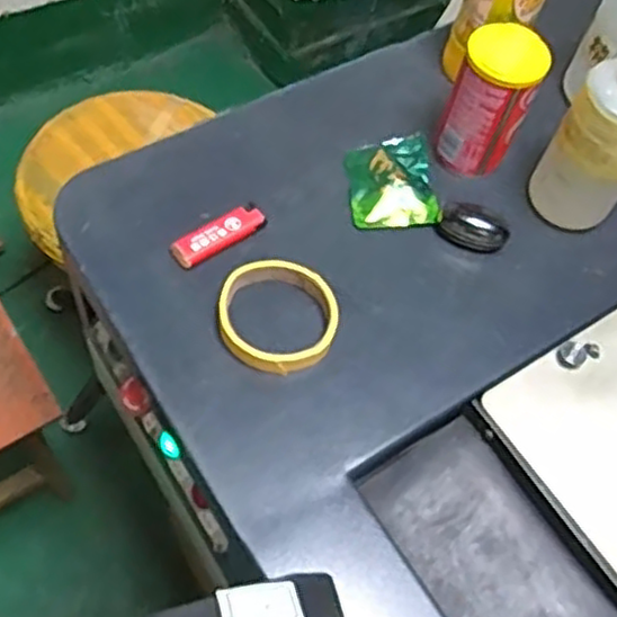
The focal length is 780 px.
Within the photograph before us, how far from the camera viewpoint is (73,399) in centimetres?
144.4

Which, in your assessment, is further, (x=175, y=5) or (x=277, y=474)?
(x=175, y=5)

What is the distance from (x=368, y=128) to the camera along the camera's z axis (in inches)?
27.92

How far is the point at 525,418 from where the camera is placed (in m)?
0.578

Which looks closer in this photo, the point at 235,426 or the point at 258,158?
the point at 235,426

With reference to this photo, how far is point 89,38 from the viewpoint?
174.7 centimetres

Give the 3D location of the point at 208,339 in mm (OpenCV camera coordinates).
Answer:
(-76, 23, 592)

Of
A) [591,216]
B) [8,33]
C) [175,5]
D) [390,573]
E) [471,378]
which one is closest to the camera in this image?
[390,573]

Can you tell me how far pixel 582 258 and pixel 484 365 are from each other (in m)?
0.147

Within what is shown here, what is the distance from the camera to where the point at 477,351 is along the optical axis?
608mm

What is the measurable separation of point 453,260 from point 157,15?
1404 mm

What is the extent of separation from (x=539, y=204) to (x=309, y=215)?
19.9 centimetres

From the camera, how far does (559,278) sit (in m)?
0.649

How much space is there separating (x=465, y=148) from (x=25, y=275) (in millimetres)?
1156

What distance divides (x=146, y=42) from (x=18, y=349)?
3.730 ft

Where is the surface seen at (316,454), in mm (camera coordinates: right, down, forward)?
(6, 103, 556)

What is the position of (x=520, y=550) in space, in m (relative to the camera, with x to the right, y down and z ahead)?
(0.149, 0.170, 0.557)

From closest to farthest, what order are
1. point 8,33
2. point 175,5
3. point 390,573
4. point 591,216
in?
point 390,573 → point 591,216 → point 8,33 → point 175,5

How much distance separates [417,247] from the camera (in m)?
0.657

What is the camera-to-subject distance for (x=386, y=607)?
1.675ft

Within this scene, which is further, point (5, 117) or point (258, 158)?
point (5, 117)

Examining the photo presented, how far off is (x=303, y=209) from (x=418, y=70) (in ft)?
0.736

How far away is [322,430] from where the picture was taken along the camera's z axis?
0.567 meters
